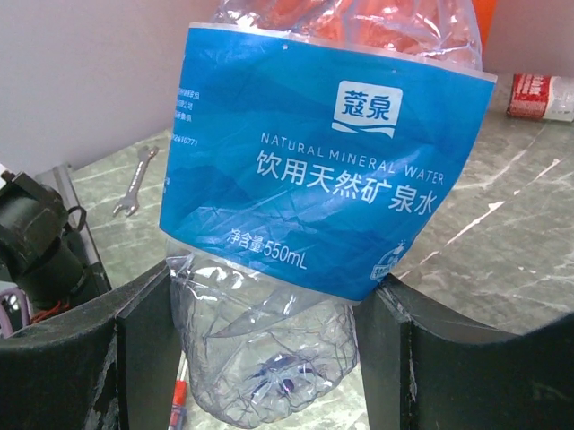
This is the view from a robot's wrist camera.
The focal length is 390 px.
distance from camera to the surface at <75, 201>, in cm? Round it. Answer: Approx. 60cm
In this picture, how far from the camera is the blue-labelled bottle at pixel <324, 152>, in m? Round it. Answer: Approx. 0.10m
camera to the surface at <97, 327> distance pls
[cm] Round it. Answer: Approx. 8cm
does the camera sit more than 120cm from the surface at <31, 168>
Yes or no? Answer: No
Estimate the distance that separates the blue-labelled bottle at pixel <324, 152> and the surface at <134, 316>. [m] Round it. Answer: Approx. 0.06m
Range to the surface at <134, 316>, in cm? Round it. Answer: Approx. 9cm
